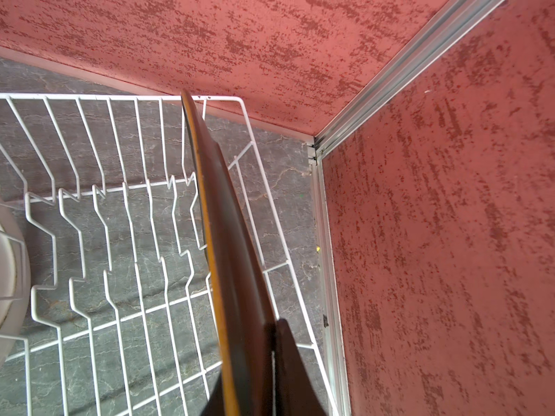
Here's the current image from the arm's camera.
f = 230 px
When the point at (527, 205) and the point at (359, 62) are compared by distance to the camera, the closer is the point at (527, 205).
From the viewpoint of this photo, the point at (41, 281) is 24 cm away.
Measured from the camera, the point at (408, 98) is 38 cm away.
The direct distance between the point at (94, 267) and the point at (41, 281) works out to 5 cm.
